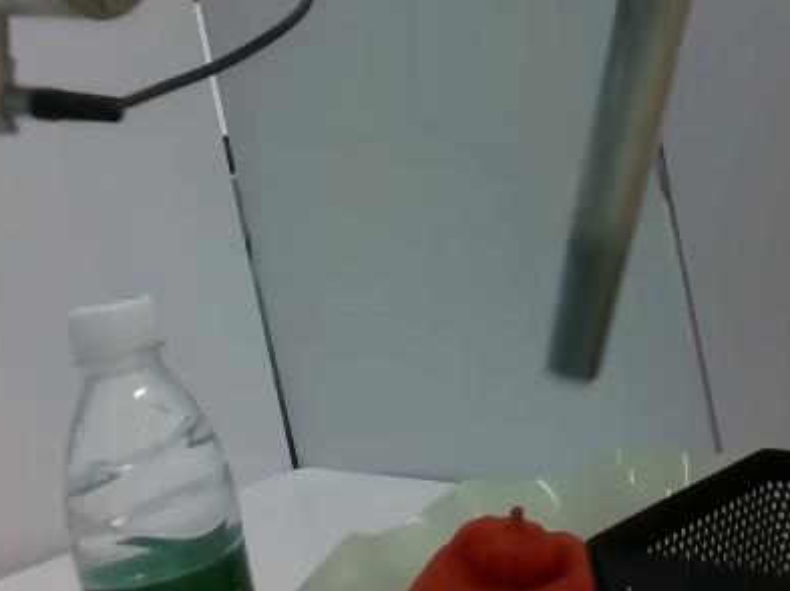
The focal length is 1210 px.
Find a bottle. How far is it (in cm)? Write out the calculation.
Location: (153, 513)
Endpoints: (70, 519), (233, 486)
Size in pixels = √((233 - 70)² + (519 - 486)²) = 166 px
Actual size ≈ 5.8 cm
Depth = focal length × actual size / size in pixels = 1210 × 5.8 / 166 = 42.3 cm
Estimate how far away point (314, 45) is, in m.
0.82
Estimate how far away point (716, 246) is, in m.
0.61
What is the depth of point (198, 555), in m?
0.43
